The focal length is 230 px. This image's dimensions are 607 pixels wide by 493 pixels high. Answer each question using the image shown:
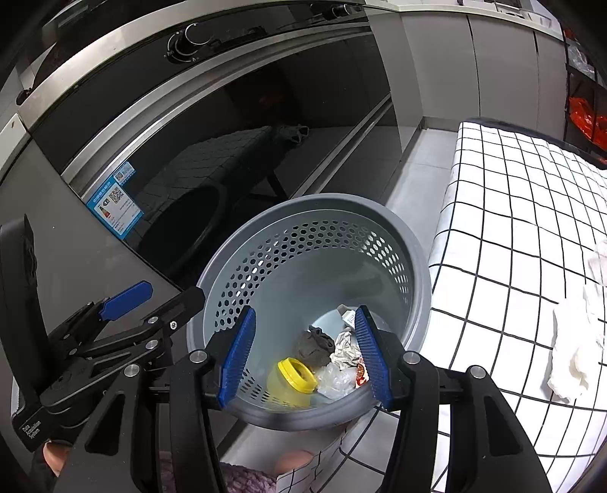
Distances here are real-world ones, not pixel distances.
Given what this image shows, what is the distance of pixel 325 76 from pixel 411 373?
0.55m

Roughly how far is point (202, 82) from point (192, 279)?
290 millimetres

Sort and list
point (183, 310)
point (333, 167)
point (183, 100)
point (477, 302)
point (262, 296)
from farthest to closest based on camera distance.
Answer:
point (333, 167), point (262, 296), point (183, 100), point (477, 302), point (183, 310)

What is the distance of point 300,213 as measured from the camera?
30.8cm

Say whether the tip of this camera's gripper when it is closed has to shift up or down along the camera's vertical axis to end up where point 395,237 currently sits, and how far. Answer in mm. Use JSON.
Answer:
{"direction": "up", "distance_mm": 58}

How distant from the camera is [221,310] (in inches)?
11.59

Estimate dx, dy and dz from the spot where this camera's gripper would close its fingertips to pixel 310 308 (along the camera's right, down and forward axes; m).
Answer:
(0.010, 0.058, 0.310)

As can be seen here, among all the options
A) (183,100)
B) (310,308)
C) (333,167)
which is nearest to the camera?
(183,100)

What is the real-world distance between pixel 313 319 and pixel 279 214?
0.24 meters

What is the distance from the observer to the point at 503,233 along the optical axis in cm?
18.4

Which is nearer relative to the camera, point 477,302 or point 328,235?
point 477,302

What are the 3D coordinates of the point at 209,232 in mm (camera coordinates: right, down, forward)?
(-140, -39, 321)

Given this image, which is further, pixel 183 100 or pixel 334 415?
pixel 183 100

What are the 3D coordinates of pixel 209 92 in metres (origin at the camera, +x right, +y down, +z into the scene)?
(-0.130, -0.227, 0.238)

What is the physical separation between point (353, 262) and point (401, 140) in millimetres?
776

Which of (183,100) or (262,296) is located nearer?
(183,100)

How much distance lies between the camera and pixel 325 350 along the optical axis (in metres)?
0.39

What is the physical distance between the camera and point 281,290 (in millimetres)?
381

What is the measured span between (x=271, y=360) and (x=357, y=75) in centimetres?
71.1

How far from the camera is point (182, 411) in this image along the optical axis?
5.0cm

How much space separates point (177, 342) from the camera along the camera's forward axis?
12.47 inches

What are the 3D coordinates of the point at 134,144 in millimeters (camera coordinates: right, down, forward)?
(-197, -132, 192)

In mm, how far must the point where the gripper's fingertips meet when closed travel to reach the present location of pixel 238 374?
54

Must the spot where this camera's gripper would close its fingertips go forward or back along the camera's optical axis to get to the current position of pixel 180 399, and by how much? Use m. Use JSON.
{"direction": "back", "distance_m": 0.076}

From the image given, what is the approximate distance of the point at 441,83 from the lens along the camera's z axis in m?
0.80

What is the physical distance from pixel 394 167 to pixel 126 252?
900mm

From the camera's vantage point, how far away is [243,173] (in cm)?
33.6
